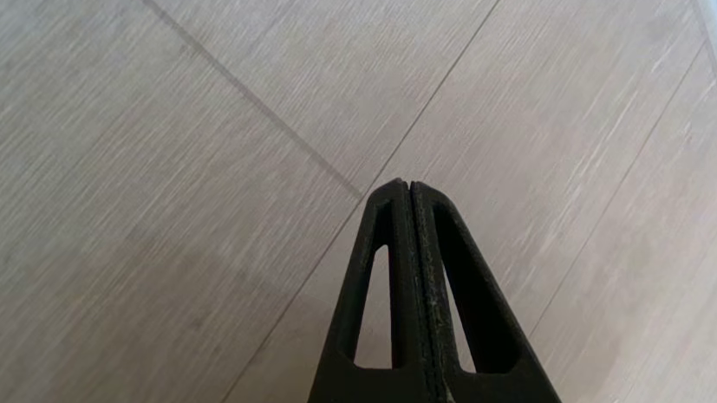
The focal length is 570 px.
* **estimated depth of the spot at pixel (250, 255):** 25.1 centimeters
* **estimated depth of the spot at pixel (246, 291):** 25.4 centimeters
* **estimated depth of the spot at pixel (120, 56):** 20.2 centimeters
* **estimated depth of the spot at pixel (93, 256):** 21.2 centimeters
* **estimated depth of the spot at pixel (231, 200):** 24.0 centimeters
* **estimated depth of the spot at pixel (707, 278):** 54.0 centimeters
